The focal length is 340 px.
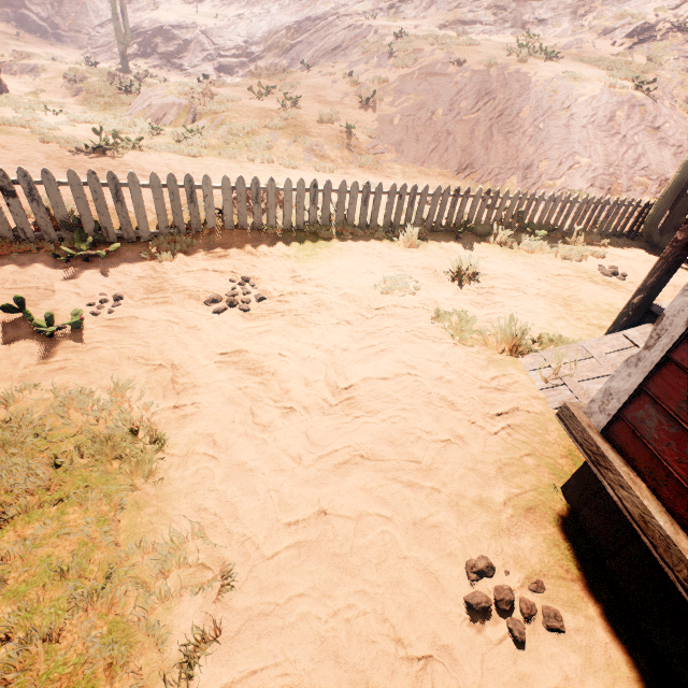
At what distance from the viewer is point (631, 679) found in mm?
1771

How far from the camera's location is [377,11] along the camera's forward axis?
25.3 metres

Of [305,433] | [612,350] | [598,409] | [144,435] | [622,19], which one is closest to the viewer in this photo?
[598,409]

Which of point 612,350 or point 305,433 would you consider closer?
point 305,433

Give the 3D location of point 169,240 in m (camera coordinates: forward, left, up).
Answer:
(5.56, 2.82, 1.68)

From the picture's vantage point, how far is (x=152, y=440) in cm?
270

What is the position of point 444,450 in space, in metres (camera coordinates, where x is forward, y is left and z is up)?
(2.85, -0.83, -0.89)

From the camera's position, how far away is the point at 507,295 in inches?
208

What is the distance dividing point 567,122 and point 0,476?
1625 centimetres

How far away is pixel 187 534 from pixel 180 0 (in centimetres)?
5119

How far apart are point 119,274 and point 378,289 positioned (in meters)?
3.58

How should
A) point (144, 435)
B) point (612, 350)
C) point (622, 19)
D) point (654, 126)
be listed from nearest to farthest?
point (144, 435), point (612, 350), point (654, 126), point (622, 19)

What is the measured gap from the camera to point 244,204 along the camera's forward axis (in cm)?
575

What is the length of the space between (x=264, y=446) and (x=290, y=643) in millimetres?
1306

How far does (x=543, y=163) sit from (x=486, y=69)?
6124 mm

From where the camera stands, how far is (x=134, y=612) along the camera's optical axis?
1.89 m

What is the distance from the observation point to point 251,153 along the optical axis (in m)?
10.9

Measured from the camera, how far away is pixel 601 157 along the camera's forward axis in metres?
11.1

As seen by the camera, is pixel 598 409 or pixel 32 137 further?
pixel 32 137

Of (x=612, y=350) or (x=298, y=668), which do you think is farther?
(x=612, y=350)

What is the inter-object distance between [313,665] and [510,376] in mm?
2952

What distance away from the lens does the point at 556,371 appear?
357 centimetres

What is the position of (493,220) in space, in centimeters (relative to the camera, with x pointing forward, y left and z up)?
(769, -335, 275)
